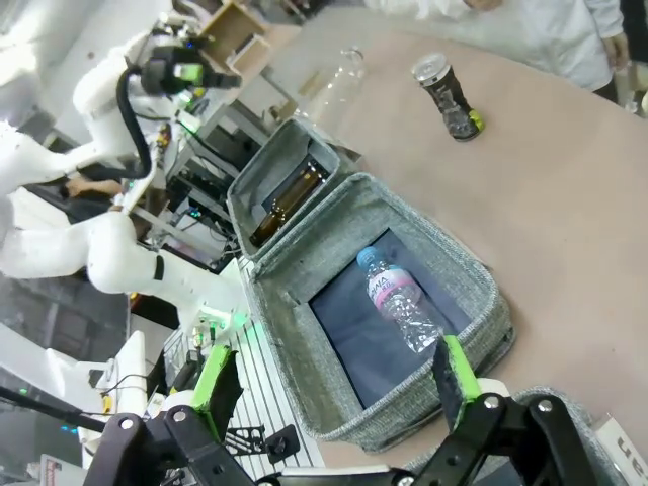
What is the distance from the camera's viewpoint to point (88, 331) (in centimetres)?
296.3

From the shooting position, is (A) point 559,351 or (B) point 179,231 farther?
(B) point 179,231

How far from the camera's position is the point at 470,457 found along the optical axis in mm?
78

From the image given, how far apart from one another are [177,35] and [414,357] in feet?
2.036

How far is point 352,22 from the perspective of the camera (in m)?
3.239

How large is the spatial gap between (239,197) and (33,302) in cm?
311.2

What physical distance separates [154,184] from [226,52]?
956 mm

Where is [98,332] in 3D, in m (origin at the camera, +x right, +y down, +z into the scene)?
(-2.205, 0.793, 3.050)

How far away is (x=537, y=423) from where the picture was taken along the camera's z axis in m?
0.083

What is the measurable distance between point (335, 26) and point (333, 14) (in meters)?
0.459

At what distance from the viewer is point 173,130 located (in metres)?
2.133

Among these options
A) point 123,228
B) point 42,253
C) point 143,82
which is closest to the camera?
point 143,82

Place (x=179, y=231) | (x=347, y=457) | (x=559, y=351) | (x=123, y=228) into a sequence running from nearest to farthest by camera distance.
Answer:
(x=559, y=351) → (x=347, y=457) → (x=123, y=228) → (x=179, y=231)

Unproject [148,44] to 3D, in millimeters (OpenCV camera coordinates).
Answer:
(-305, -356, 511)

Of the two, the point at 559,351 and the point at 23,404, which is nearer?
the point at 559,351

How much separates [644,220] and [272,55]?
2100mm

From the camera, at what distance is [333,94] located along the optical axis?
2.701 ft

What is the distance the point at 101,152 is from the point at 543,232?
72.7 cm

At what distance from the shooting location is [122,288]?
688 mm

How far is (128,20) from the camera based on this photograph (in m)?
3.588

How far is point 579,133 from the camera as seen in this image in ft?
1.231

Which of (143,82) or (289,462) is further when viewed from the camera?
(289,462)

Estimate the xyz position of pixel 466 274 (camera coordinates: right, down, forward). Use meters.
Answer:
(0.158, 0.027, 0.394)
